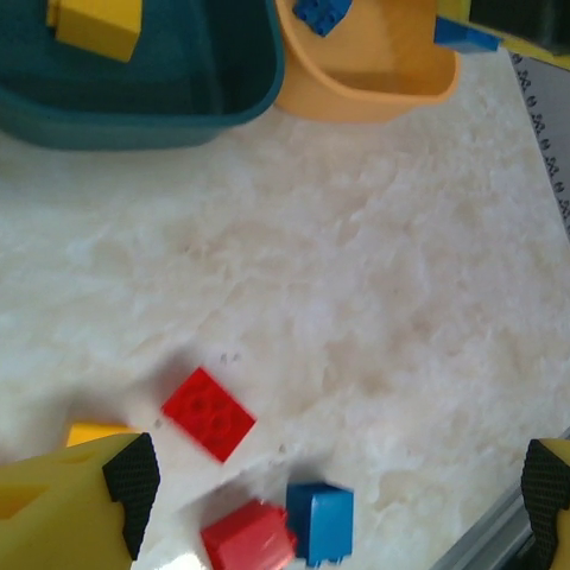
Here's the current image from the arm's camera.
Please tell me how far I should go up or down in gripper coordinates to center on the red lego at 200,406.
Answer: The gripper's vertical error to the red lego at 200,406, expressed in its own frame, is 9.9 cm down.
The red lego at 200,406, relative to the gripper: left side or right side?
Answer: The side of the gripper that the red lego at 200,406 is on is the left.
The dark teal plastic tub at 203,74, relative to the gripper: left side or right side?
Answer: The side of the gripper that the dark teal plastic tub at 203,74 is on is the left.
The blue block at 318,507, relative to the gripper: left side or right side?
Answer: The side of the gripper that the blue block at 318,507 is on is the left.
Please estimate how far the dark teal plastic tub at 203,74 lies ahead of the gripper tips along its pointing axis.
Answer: The dark teal plastic tub at 203,74 lies ahead of the gripper tips, along the gripper axis, by 26.8 cm.
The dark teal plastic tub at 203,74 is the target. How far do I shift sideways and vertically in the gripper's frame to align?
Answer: To line the gripper up with the dark teal plastic tub at 203,74 in its own frame, it should move 9.1 cm left and 6.5 cm up.
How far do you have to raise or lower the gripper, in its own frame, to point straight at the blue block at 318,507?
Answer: The TCP, moving up or down in the gripper's frame to center on the blue block at 318,507, needs to go 16.9 cm down.
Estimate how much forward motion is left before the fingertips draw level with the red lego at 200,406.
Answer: The gripper's remaining advance to be level with the red lego at 200,406 is 13.3 cm.
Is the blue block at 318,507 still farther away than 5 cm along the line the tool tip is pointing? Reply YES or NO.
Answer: YES
